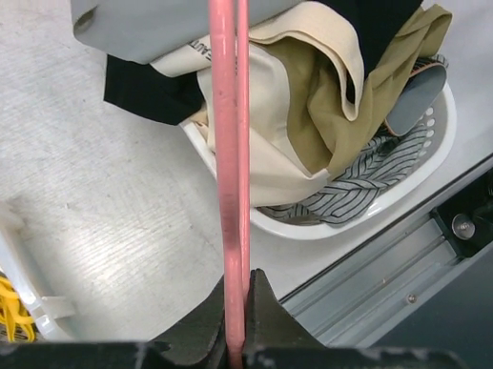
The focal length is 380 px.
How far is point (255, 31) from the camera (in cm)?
27.1
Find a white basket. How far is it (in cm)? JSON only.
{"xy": [440, 118], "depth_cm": 35.2}
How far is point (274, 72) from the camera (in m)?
0.261
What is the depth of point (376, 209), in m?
0.313
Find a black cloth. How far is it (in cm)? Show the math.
Position in the image: (136, 88)
Opposite edges: (105, 83), (202, 102)
Apparent span = sqrt((202 - 105)**2 + (102 - 83)**2) = 99 px
True span ~ 7.6 cm
Depth = focal length * true span / apparent span = 380 * 7.6 / 99 = 29.2 cm
